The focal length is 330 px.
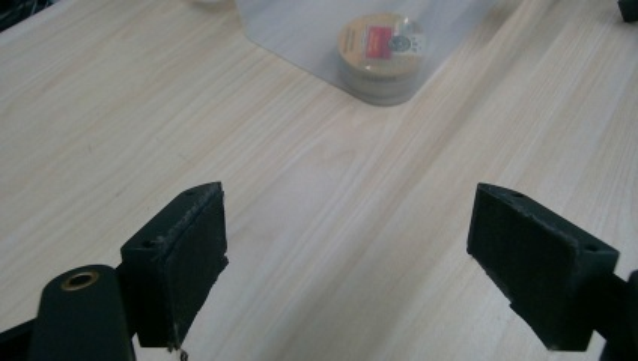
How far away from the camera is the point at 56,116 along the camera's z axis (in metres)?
0.265

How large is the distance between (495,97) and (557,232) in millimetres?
214

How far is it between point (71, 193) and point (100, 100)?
0.089 meters

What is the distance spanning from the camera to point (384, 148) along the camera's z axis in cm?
23.2

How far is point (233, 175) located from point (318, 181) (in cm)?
5.9

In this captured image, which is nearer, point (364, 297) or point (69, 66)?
point (364, 297)

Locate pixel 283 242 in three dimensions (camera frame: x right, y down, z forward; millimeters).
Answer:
(-22, 38, 202)

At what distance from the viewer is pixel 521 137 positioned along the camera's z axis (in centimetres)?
22.9

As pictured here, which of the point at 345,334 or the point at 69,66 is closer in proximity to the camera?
the point at 345,334

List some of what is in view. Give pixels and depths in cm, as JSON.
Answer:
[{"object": "small round tin", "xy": [379, 45], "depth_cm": 24.6}]

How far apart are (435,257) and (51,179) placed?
0.270 m

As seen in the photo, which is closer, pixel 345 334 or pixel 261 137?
pixel 345 334

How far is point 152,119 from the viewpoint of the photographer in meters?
0.258

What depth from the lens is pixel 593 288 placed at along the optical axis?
0.065 meters

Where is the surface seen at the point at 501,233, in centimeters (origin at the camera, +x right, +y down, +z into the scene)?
(4.7, 1.4, 8.4)

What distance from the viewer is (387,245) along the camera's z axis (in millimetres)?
197

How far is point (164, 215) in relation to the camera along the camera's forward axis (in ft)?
0.250

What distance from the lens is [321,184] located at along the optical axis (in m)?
0.220
